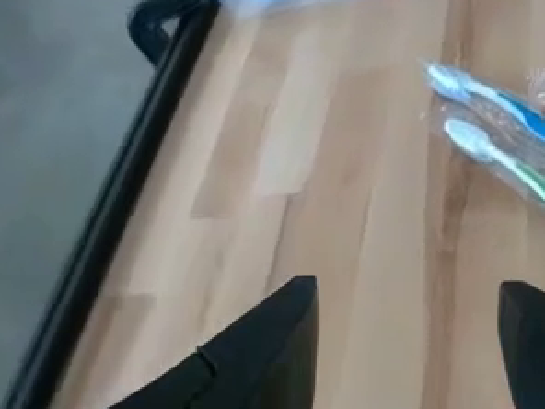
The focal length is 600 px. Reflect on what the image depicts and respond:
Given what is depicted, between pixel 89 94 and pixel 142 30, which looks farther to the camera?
pixel 89 94

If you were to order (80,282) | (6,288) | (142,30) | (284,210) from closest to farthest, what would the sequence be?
(284,210) → (80,282) → (142,30) → (6,288)

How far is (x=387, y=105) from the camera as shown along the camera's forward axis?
371 mm

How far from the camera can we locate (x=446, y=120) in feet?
1.095

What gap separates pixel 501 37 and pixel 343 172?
130 mm

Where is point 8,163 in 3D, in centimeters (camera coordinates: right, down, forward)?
(-98.8, -15.8, 241.0)

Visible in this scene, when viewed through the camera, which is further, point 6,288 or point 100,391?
point 6,288

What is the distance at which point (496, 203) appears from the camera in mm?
294

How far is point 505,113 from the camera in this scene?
307mm

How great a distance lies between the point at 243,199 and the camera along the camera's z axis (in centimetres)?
38.9

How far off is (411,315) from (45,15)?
3117 mm

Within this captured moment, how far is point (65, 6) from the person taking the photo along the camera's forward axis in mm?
2971

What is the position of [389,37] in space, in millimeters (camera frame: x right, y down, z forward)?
(82, -116, 406)

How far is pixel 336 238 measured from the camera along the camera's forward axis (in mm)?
335

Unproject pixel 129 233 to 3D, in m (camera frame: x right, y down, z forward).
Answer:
(-0.096, 0.020, 0.428)

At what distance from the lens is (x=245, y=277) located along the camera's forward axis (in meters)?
0.353

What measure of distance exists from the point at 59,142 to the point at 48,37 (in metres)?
0.803

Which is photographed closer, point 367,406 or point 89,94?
point 367,406

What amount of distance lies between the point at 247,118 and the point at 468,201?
187 millimetres

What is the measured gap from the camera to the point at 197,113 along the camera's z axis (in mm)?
468

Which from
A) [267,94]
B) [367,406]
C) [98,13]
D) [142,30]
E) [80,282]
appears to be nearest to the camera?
[367,406]

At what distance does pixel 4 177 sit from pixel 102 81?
0.505 metres

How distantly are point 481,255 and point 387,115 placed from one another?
0.121 meters
